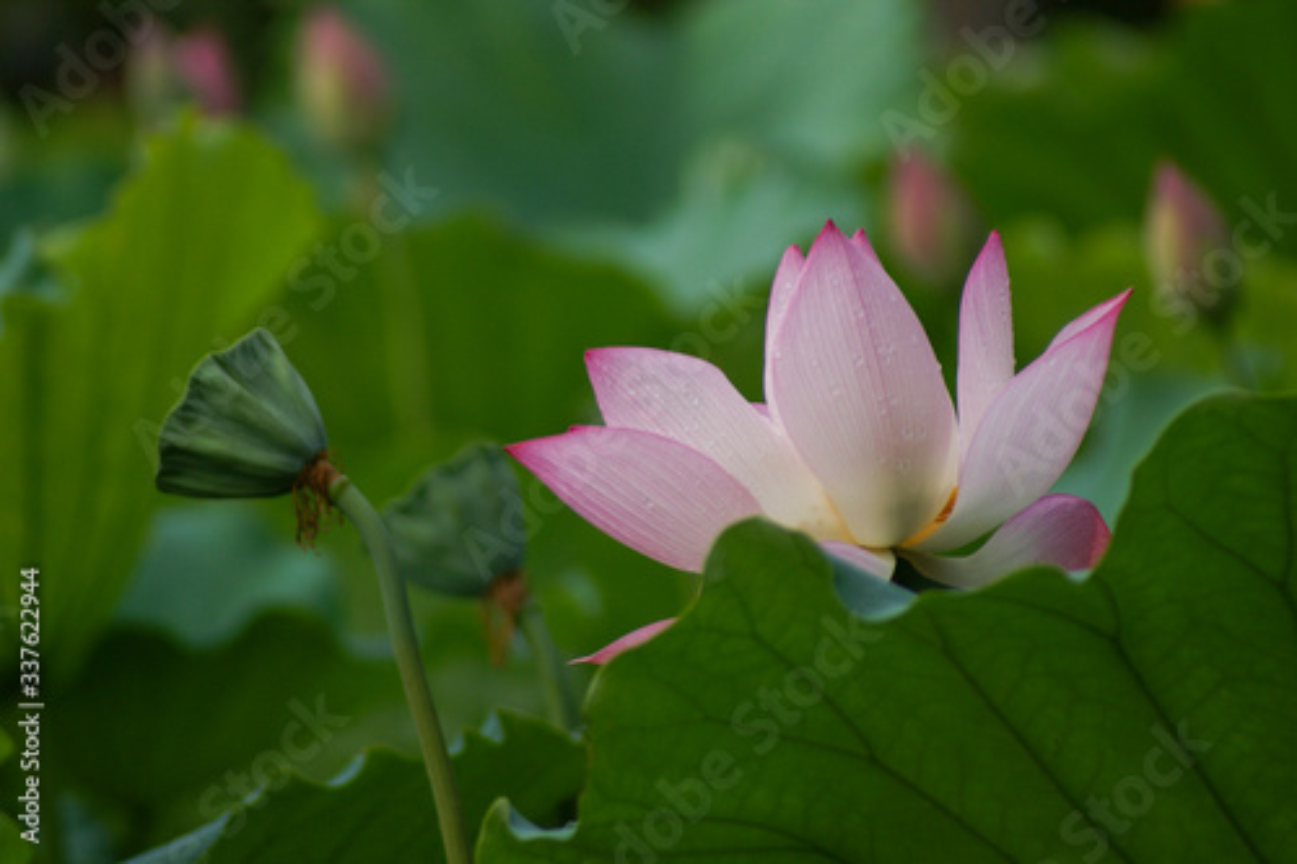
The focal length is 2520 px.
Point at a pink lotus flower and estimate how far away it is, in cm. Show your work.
Pixel: (846, 432)
Opposite edges: (509, 447), (1090, 411)
Span in the image = sqrt((1090 - 509)^2 + (447 - 411)^2) = 582 px
True span ≈ 19.0 cm
Distance = focal length * true span / span in the image = 2520 * 19.0 / 582 = 82.3 cm
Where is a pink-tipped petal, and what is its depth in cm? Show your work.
Pixel: (862, 393)
Opposite edges: (821, 234), (904, 538)
Span in the image = sqrt((904 - 821)^2 + (538 - 234)^2) = 315 px
True span ≈ 10.2 cm
Distance = focal length * true span / span in the image = 2520 * 10.2 / 315 = 81.6 cm
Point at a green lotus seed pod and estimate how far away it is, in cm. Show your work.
Pixel: (239, 426)
Opposite edges: (175, 494), (294, 369)
Span in the image = sqrt((294 - 175)^2 + (494 - 369)^2) = 173 px
True span ≈ 5.8 cm
Distance = focal length * true span / span in the image = 2520 * 5.8 / 173 = 84.5 cm
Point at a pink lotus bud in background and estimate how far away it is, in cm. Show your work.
Pixel: (1189, 245)
Opposite edges: (1160, 164), (1215, 320)
Span in the image = sqrt((1215 - 1160)^2 + (320 - 164)^2) = 165 px
True span ≈ 9.3 cm
Distance = focal length * true span / span in the image = 2520 * 9.3 / 165 = 142.0 cm
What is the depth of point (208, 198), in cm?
142.7
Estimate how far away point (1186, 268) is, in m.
1.430
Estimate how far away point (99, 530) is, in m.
1.336
